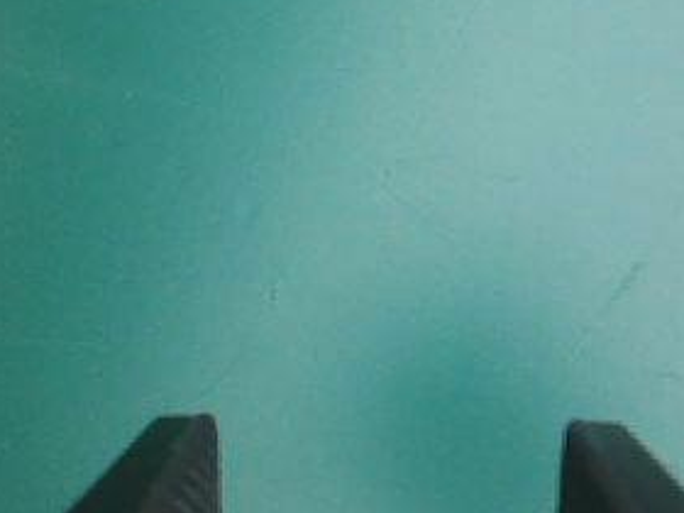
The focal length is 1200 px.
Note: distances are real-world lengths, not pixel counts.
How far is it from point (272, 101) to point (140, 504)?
0.220 meters

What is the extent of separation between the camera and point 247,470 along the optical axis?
306 mm

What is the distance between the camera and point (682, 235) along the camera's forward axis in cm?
29.9

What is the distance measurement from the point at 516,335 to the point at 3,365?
5.15 inches

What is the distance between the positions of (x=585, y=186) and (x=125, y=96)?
0.396 ft

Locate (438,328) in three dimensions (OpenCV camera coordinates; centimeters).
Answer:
(2.4, 1.8, 30.3)

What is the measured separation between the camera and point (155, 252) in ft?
1.023

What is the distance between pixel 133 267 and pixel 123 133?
35 millimetres

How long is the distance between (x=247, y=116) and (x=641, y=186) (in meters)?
0.102

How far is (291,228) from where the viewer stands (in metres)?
0.309

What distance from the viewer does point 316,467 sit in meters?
0.305

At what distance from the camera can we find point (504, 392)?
301 millimetres

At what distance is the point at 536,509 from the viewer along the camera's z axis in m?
0.299

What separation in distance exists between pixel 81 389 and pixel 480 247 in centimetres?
10.7

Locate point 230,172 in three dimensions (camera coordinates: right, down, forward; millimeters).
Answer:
(-29, -22, 311)

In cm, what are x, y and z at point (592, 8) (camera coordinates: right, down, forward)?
(6.4, -6.3, 30.4)

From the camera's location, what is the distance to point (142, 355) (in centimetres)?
31.1

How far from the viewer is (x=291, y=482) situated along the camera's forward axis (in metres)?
0.305
